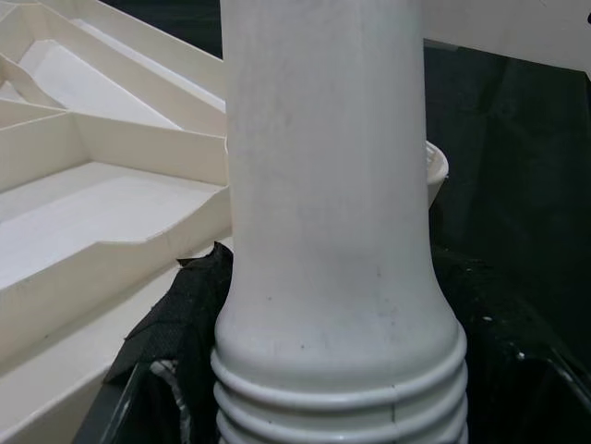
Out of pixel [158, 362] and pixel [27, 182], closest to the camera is pixel [158, 362].
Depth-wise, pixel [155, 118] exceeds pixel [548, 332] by 21 cm.
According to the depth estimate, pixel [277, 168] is 6 cm from the camera.
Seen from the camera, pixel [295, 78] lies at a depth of 6 cm.
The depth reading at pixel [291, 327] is 6 cm.
